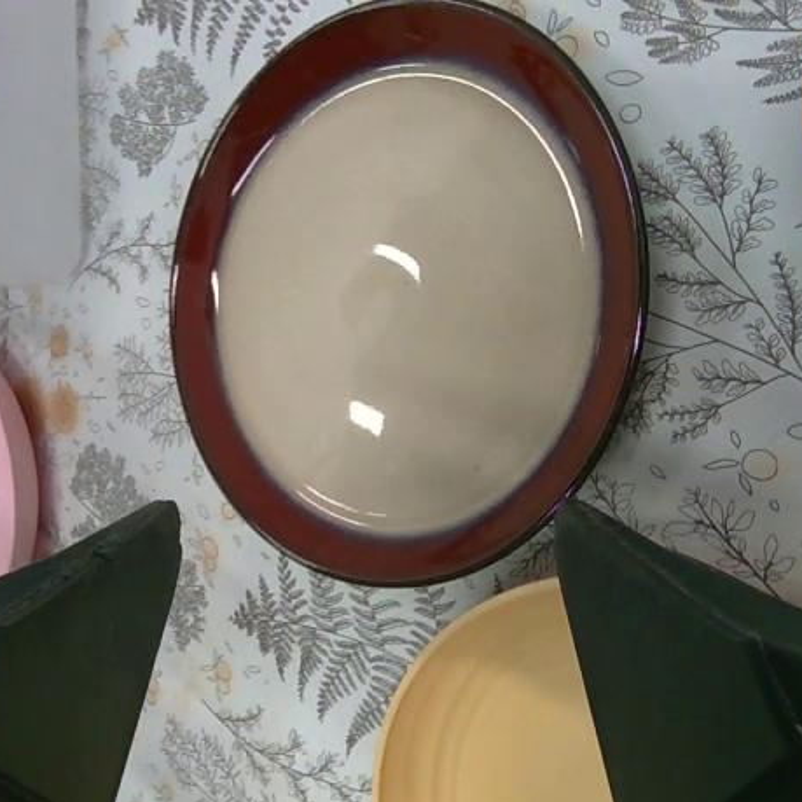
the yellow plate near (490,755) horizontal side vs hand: right
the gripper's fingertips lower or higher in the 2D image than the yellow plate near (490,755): higher
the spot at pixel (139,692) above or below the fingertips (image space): below
